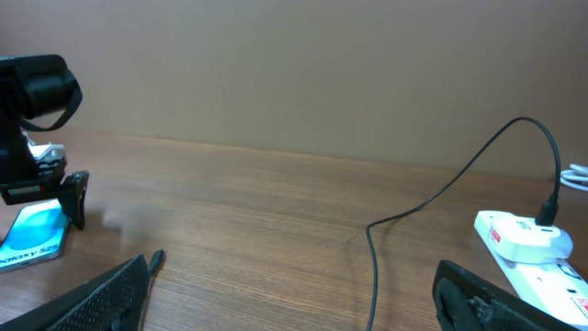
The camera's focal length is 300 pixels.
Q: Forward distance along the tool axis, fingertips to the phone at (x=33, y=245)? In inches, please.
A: 9 inches
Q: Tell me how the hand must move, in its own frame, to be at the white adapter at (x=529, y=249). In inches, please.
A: 10 inches to the right, 5 inches down and 7 inches forward
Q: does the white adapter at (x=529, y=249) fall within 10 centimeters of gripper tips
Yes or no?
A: no
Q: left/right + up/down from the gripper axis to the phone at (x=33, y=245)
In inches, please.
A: 13 inches to the left and 7 inches down
